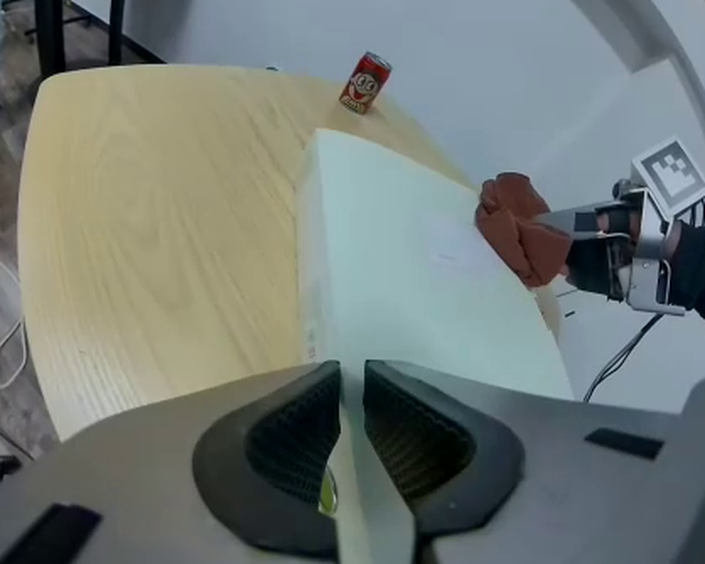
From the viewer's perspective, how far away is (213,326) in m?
0.145

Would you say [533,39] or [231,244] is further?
[533,39]

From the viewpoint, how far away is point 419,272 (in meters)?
0.167

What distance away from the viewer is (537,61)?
1.822 ft

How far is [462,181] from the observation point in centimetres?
44.1

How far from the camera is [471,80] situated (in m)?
0.691

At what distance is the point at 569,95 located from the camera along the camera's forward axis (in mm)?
587

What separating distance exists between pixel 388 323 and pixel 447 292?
0.056 metres

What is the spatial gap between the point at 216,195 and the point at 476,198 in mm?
287

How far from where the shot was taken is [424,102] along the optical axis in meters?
0.810

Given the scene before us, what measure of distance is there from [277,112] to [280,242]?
7.43 inches

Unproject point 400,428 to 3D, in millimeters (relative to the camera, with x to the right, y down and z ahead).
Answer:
(18, 56, 92)

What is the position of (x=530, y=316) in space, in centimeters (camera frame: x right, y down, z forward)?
(16.9, 3.8, 21.8)

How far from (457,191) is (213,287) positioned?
262 millimetres

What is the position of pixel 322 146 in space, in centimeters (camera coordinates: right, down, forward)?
(-2.3, -10.4, 17.7)

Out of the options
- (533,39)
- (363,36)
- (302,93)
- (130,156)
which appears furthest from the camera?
(363,36)

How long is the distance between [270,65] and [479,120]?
3.120 ft

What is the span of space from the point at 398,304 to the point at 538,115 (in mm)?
1043

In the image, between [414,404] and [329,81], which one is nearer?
[414,404]

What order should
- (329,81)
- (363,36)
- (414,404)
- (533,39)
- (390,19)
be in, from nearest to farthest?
(414,404)
(329,81)
(533,39)
(390,19)
(363,36)

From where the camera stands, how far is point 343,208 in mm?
158

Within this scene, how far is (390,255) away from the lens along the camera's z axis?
0.160m

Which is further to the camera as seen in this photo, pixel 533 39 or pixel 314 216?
pixel 533 39
